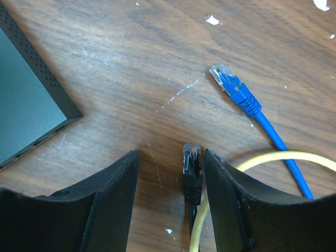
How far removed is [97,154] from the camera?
0.151 metres

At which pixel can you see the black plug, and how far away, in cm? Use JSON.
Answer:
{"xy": [192, 164], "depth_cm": 14.5}

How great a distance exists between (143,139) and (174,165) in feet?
0.100

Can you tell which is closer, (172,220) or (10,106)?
(10,106)

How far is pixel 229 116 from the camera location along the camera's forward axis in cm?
15.2

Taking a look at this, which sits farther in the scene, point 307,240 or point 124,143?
point 124,143

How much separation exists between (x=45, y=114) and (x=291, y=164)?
0.172 metres

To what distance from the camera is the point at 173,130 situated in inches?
5.98

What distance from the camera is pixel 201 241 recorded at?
0.164 m

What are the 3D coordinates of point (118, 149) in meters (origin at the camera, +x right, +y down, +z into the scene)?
(-0.040, 0.015, 0.152)

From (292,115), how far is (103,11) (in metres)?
0.155

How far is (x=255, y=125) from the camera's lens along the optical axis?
15.4cm

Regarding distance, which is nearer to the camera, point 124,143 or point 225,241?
point 225,241

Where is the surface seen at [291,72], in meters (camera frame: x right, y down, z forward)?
(0.088, -0.042, 0.151)

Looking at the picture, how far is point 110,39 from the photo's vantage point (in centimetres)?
14.2

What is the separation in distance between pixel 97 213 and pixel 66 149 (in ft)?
0.330

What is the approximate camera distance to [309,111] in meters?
0.155

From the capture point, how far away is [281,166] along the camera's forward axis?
159 millimetres
